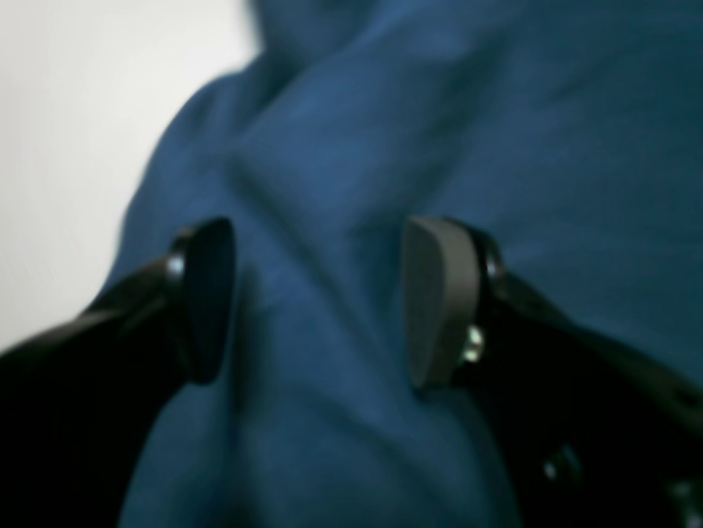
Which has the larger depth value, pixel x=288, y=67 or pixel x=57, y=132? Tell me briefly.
Pixel x=57, y=132 sits farther back.
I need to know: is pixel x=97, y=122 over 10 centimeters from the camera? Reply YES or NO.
YES
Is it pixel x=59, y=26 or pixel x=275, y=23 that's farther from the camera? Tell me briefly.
It's pixel x=59, y=26.
